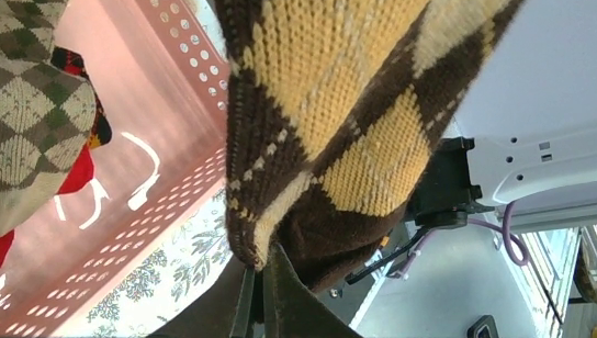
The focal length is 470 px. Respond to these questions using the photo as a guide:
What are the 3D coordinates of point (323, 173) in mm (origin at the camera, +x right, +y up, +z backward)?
(6, -1, -125)

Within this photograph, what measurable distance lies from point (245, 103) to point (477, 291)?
2.458ft

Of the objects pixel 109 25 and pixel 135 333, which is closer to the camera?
pixel 135 333

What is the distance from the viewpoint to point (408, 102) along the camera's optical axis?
4.32 inches

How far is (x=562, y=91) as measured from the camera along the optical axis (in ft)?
2.332

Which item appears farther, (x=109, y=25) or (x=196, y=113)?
(x=196, y=113)

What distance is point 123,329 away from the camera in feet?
1.100

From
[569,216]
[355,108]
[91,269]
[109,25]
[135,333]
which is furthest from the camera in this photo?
[569,216]

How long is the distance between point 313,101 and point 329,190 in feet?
0.163

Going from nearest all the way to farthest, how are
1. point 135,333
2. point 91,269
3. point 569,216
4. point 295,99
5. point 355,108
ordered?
1. point 295,99
2. point 355,108
3. point 91,269
4. point 135,333
5. point 569,216

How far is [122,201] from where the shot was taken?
0.354m

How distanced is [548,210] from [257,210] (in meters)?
0.825

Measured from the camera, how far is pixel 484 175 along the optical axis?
1.465ft

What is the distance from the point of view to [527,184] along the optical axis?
1.406 feet

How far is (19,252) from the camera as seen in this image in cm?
29.3

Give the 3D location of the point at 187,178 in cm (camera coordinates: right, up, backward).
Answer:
(-9.2, -0.8, -38.1)

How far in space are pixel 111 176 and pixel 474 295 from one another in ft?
1.936

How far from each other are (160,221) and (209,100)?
0.496ft

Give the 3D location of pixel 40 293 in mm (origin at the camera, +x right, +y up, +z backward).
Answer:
(-170, -82, -295)

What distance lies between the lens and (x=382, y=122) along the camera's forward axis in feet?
0.373

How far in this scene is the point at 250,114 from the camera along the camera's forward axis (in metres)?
0.081

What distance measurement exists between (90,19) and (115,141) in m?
0.101
